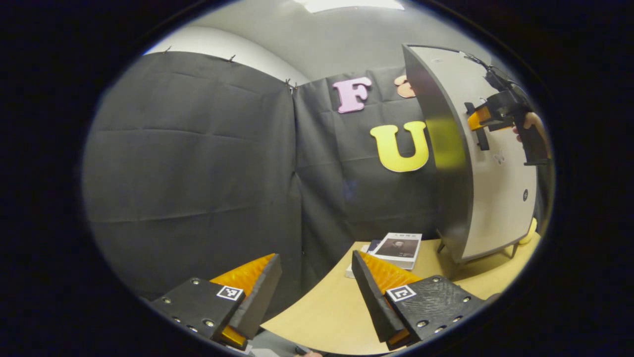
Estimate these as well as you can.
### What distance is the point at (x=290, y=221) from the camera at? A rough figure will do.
about 36 inches

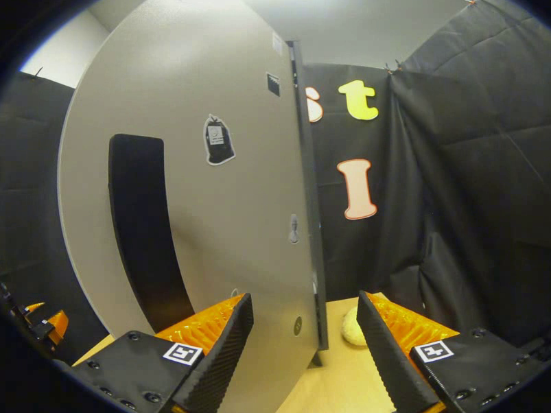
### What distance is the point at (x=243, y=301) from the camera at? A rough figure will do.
about 5 inches

